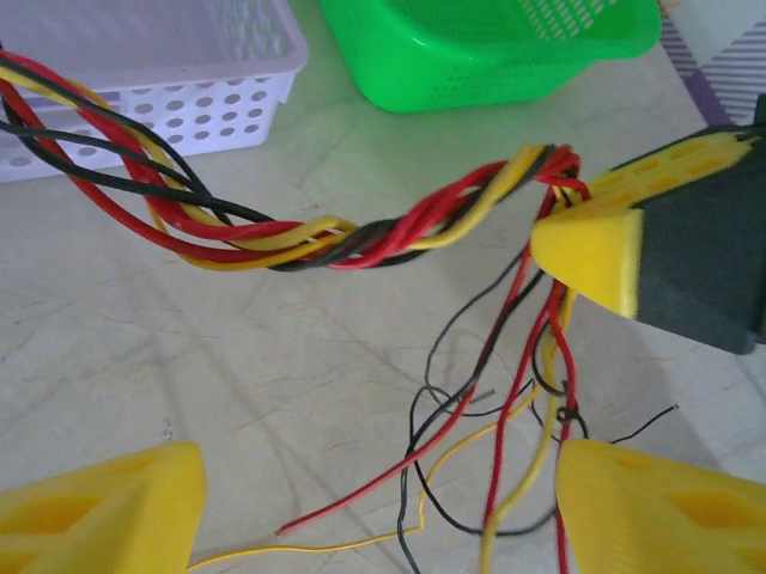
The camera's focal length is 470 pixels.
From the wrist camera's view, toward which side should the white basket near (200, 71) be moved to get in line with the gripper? Right.
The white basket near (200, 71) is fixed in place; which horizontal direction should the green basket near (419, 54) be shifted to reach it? Left.
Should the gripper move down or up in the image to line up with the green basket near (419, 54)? Up.
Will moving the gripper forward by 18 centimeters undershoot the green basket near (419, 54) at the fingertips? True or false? True.
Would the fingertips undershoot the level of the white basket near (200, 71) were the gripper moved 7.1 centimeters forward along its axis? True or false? True.
